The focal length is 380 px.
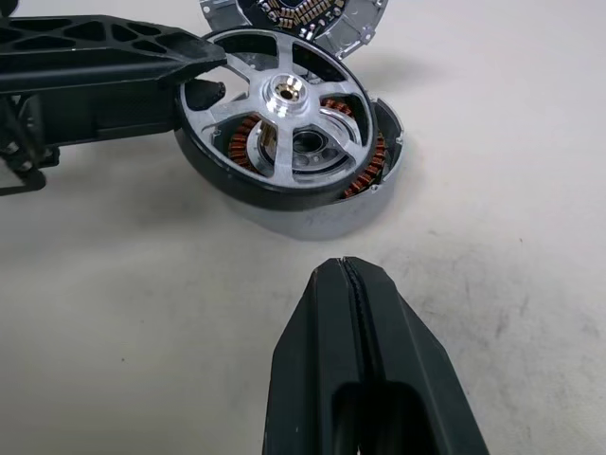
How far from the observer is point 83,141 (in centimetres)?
12.4

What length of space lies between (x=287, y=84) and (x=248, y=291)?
8.5cm

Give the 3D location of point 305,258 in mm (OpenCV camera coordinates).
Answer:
(3, 14, 169)

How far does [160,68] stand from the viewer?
0.113 m

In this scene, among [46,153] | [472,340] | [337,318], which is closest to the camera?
[337,318]

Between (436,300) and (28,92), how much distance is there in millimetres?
162

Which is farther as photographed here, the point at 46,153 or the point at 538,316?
the point at 538,316

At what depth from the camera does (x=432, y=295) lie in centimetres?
16.2

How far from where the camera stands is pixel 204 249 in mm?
171

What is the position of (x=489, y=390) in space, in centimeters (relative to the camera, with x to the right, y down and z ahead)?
(7.2, 6.1, 14.1)

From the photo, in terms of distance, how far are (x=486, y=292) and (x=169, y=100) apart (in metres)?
0.149

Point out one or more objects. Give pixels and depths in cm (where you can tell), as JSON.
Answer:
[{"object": "rotor", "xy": [279, 118], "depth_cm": 14.0}, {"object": "housing", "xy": [326, 204]}]

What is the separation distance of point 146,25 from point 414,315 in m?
0.122

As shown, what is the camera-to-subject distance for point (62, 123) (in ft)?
0.375

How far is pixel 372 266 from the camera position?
3.44 inches

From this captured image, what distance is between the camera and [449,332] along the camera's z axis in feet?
0.503

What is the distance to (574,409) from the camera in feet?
0.449
